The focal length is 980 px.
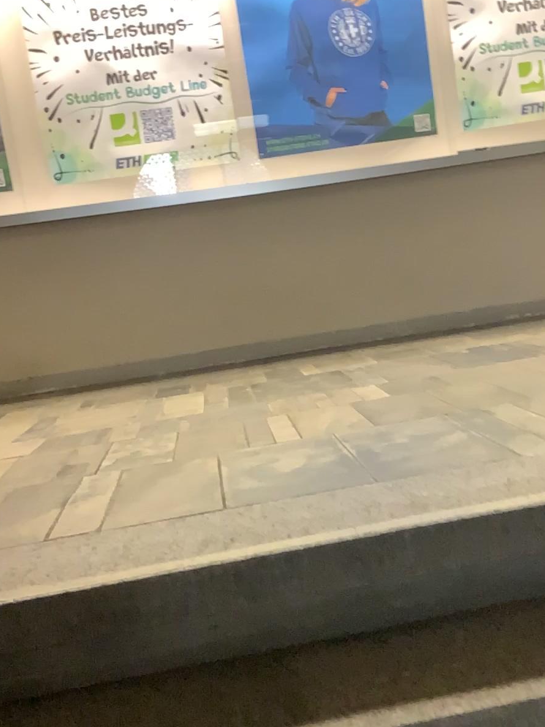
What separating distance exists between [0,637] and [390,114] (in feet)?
11.7

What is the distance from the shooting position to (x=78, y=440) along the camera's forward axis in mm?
2888

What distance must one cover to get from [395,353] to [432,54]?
1439 millimetres

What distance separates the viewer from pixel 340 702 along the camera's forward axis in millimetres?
1256

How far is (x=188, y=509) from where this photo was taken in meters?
1.79

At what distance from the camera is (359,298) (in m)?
4.61

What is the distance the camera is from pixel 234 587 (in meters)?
1.46

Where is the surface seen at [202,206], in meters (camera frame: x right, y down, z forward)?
(-0.31, -0.71, 4.47)

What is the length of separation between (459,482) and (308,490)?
284mm

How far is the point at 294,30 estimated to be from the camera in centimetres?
446

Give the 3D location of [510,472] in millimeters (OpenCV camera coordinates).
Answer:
(411, 189, 1666)

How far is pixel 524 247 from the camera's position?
4639 mm

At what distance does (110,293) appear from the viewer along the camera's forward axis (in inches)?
178

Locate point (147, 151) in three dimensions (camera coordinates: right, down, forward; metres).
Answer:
(-0.56, -0.95, 4.44)

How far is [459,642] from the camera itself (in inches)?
54.6

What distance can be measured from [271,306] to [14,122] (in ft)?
4.55
